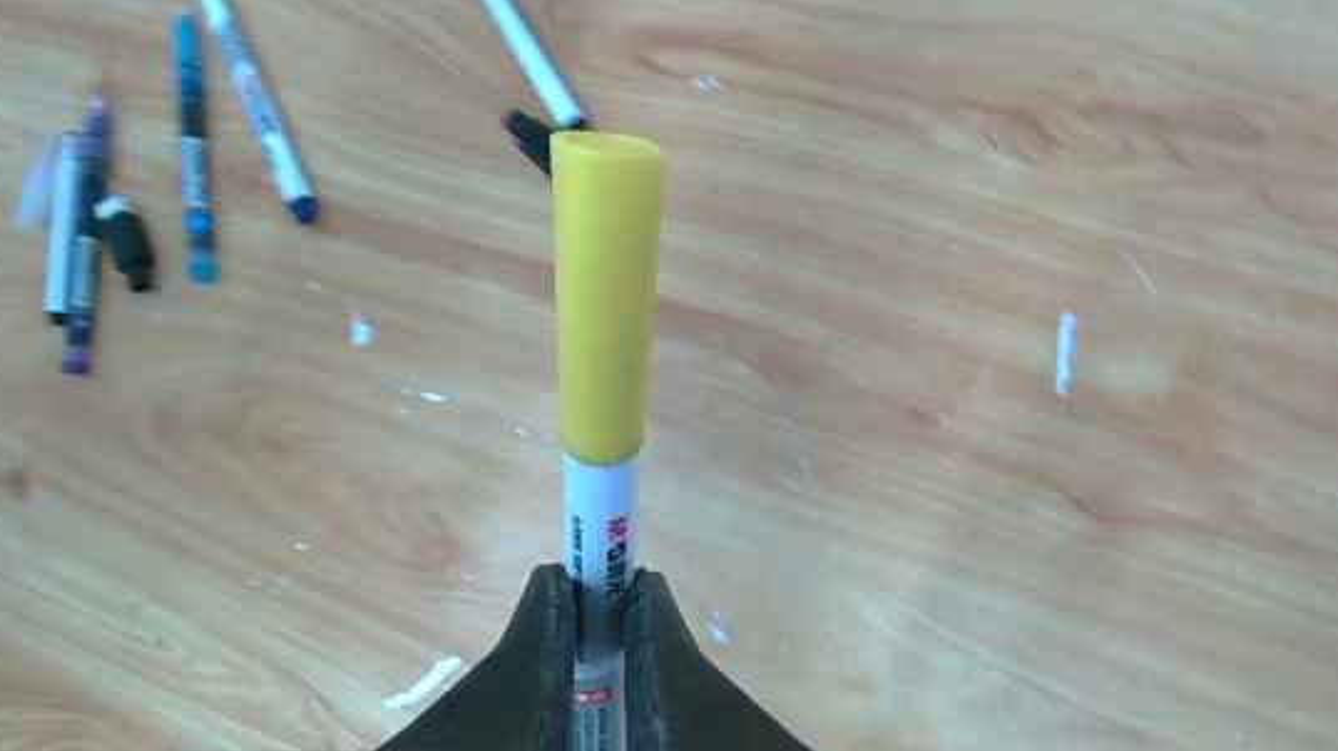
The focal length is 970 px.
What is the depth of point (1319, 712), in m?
0.283
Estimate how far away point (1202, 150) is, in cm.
30.4
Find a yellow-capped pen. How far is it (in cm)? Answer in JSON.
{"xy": [605, 175], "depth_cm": 9.7}
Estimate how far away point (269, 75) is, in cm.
39.6
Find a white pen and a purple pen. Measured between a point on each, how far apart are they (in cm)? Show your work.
White pen: at (225, 23), depth: about 39.6 cm
Purple pen: at (98, 130), depth: about 40.9 cm
Difference in the image plane: about 7.2 cm
Depth difference = 40.9 - 39.6 = 1.3 cm
Straight-line distance = sqrt(difference in the image plane^2 + depth difference^2) = sqrt(7.2^2 + 1.3^2) = 7.3 cm
